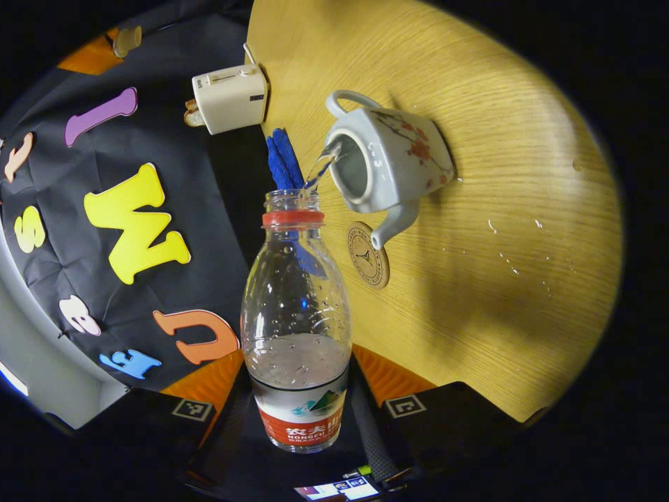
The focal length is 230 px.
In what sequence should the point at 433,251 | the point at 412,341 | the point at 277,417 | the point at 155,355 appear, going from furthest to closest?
the point at 155,355
the point at 412,341
the point at 433,251
the point at 277,417

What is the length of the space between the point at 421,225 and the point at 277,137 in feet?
1.218

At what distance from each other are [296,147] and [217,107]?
0.647 ft

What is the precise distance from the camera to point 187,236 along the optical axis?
1.719ft

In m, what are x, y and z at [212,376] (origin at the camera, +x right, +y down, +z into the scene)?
(-0.060, 0.075, 0.085)

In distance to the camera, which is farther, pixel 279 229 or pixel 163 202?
pixel 163 202

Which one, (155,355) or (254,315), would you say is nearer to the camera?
(254,315)

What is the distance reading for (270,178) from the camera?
580 mm

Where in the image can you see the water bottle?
(297, 327)

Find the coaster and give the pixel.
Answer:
(368, 256)

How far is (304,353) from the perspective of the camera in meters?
0.088

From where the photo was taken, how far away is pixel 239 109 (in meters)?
0.352

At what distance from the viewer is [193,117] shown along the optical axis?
345 millimetres

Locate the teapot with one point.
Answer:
(388, 166)

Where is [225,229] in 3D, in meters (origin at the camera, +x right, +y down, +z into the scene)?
(-0.297, -0.068, 0.557)

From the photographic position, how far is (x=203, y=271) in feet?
1.864

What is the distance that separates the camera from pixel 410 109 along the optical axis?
126 millimetres

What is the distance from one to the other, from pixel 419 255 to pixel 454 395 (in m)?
0.141

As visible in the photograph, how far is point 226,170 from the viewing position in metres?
0.521

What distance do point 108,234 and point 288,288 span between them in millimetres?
737

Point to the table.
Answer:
[518,210]
